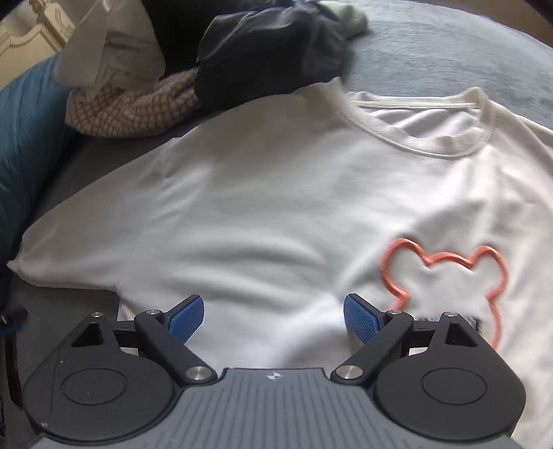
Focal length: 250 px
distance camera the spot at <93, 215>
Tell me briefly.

About 25.9 cm from the camera.

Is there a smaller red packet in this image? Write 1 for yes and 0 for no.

0

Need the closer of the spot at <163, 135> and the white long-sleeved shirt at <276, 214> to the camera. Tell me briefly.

It looks like the white long-sleeved shirt at <276, 214> is nearer.

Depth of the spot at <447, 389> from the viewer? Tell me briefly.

Maybe 4.3 cm.

